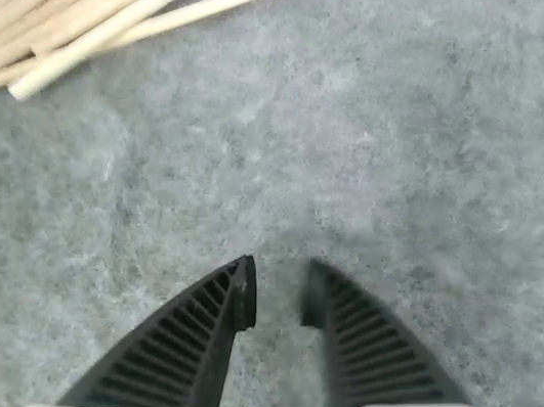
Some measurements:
How far into the scene is point (72, 390), counting from the camera? Roughly is fine.

8 centimetres

Estimate depth: point (322, 112). Roughly is fine.

17 centimetres

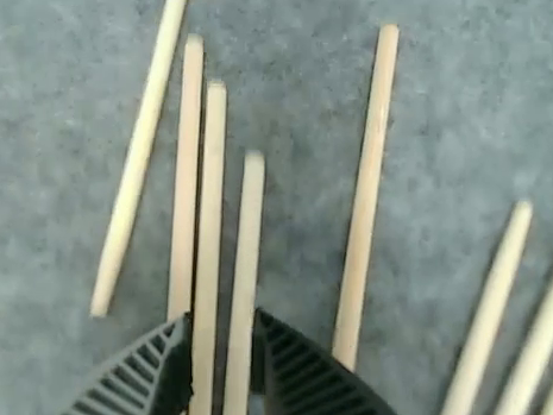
How far into the scene is point (334, 387), counting from the camera? Roughly is fine.

10 centimetres

Estimate depth: point (288, 362). Roughly is fine.

10 centimetres

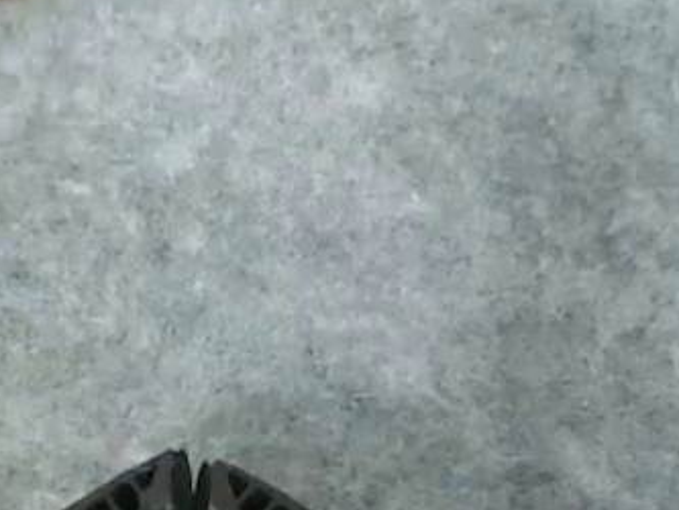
How far into the scene is point (259, 464), counting from the camera? Roughly is fine.

16 centimetres

Estimate depth: point (204, 23). Roughly is fine.

18 centimetres

